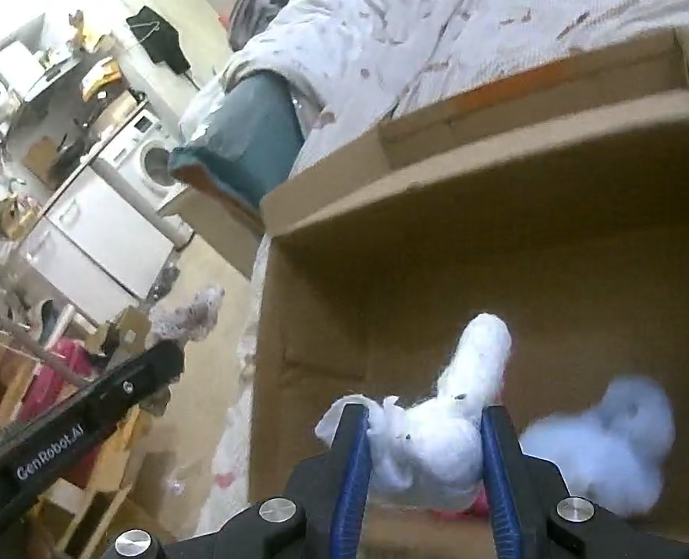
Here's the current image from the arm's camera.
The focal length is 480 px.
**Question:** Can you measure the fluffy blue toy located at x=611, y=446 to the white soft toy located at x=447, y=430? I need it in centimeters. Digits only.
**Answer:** 12.3

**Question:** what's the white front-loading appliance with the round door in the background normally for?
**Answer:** washing clothes

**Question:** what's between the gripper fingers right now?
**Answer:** a soft, fluffy white object

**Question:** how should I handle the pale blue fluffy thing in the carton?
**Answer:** Grip it gently around its body, since it looks soft and squashes easily.

